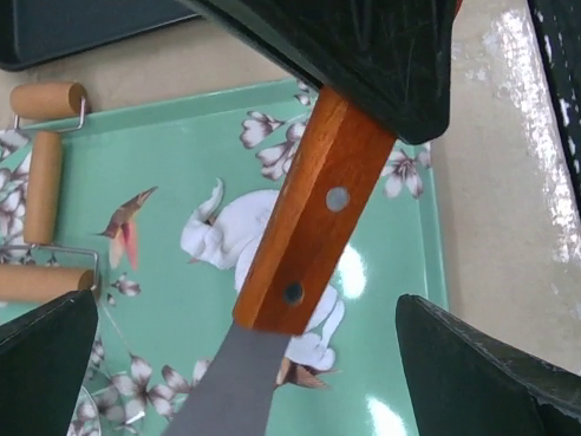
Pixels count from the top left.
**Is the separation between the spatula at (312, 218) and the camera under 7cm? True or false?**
false

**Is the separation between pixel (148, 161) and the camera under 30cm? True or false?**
false

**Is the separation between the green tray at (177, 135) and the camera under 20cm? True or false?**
false

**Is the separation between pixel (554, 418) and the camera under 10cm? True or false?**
true

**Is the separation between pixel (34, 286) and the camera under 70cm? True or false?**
true

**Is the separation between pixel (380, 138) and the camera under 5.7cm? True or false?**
false

